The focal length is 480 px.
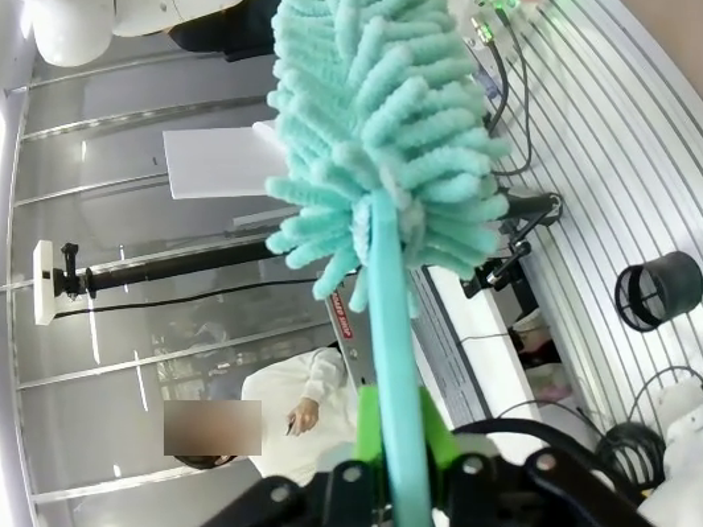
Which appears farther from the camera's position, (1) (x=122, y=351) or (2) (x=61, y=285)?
(1) (x=122, y=351)

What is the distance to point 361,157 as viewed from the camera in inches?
5.55

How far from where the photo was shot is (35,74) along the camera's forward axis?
10.456ft

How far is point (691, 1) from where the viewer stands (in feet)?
0.98

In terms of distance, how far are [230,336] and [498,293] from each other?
7.468ft

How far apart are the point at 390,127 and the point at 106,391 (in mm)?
2815

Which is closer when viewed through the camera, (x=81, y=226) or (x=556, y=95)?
(x=556, y=95)

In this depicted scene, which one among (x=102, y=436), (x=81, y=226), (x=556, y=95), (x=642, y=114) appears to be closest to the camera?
(x=642, y=114)

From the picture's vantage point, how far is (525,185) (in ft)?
2.53

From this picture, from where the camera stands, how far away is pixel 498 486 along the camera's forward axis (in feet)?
0.31

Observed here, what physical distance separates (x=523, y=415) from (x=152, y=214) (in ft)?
9.43

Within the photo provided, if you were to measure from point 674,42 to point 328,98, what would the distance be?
379 millimetres

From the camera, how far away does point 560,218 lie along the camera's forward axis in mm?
705

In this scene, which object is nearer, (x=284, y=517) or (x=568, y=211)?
(x=284, y=517)

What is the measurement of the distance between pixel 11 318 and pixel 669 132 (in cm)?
314.9

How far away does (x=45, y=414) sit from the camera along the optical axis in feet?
7.44

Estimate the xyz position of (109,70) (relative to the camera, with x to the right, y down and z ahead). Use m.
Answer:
(-1.981, -1.615, 3.406)

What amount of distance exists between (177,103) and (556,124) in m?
3.43

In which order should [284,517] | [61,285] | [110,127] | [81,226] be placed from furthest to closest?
1. [110,127]
2. [81,226]
3. [61,285]
4. [284,517]

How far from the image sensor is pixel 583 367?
68.6cm

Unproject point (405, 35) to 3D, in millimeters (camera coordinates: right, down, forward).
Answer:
(19, -80, 154)

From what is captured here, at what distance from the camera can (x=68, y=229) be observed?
9.138ft

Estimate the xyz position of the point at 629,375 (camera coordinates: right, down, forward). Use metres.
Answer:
(0.399, 0.156, 0.595)
